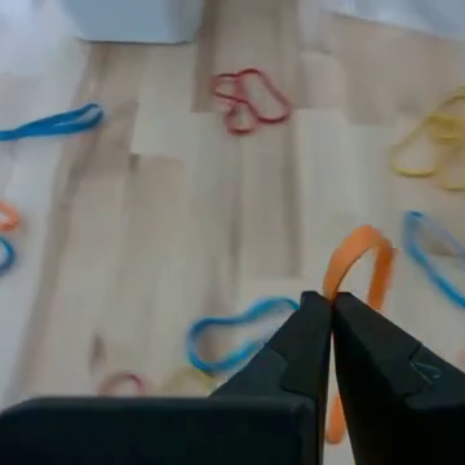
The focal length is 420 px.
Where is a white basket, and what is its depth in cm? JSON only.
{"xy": [150, 21], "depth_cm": 36.9}
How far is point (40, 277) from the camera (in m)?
0.276
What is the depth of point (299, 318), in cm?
8.8
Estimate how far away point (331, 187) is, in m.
0.313
